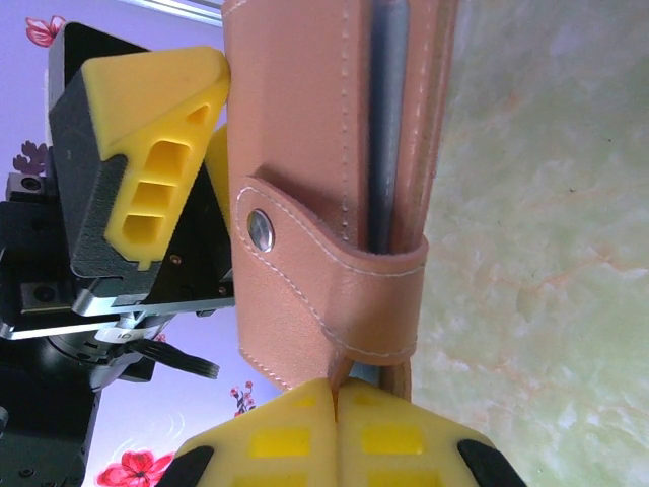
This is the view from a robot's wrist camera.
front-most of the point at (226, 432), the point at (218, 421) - The point at (226, 432).
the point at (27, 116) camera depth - 588 millimetres.
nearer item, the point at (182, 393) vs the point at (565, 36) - The point at (565, 36).
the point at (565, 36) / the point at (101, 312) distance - 275 millimetres.
